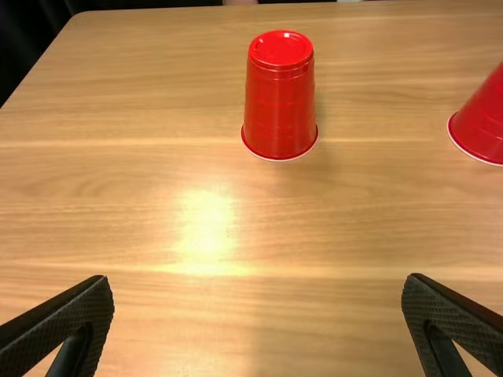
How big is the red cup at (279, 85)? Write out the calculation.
True size ≈ 13.5 cm
Opposite edges: (279, 30), (279, 159)
Apparent size = 159 − 30 = 129 px
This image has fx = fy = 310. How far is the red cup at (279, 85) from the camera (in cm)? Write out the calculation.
Depth = focal length × true size / apparent size = 310 × 13.5 / 129 = 32.4 cm
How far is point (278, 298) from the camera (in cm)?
26.9
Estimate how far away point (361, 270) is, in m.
0.28
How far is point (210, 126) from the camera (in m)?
0.40
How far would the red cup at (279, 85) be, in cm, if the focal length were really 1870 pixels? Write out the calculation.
Depth = focal length × true size / apparent size = 1870 × 13.5 / 129 = 195.7 cm
